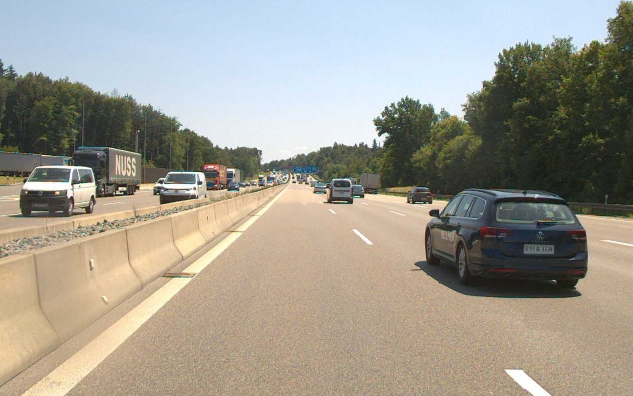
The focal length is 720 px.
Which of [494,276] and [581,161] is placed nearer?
[494,276]

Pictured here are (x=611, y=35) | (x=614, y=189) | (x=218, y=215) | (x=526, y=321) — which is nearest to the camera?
(x=526, y=321)

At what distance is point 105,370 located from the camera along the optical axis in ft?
19.4

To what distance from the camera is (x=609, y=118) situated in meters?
56.6

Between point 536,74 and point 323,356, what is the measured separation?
74604 mm

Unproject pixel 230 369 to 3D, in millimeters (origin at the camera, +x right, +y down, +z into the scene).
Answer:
(-709, 1350, 5990)

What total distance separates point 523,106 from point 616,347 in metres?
72.1

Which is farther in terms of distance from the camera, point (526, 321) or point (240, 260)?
point (240, 260)

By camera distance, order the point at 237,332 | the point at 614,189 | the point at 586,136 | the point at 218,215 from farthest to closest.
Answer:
the point at 586,136 → the point at 614,189 → the point at 218,215 → the point at 237,332

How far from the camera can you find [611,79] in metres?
62.7

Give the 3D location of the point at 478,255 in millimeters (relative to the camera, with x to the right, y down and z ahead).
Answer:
(2352, 787, 10398)

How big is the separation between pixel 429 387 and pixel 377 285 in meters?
5.37

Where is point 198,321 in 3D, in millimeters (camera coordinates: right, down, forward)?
(-1306, 1304, 8016)

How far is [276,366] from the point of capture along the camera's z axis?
6.08 m

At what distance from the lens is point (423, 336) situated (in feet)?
24.3

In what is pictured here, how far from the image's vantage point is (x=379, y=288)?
34.5ft

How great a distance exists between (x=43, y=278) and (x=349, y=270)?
6857 mm

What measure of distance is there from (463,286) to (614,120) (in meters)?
50.6

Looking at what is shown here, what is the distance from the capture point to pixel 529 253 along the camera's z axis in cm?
898

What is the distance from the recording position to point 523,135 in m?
78.6

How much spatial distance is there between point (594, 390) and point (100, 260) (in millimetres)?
5620

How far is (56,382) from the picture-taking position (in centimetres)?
551

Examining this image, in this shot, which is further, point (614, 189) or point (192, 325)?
point (614, 189)
